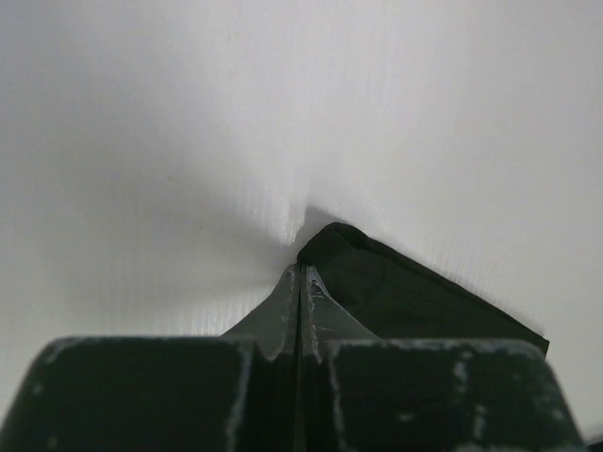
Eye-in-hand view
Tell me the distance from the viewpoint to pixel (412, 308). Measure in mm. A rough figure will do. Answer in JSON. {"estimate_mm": 175}
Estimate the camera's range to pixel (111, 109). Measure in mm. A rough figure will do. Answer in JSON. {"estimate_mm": 121}
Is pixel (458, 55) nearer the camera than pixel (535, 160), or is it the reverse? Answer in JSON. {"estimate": "pixel (458, 55)"}
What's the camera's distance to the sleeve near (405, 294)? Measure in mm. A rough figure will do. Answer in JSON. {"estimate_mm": 172}
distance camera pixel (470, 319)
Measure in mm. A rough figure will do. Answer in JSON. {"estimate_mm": 189}
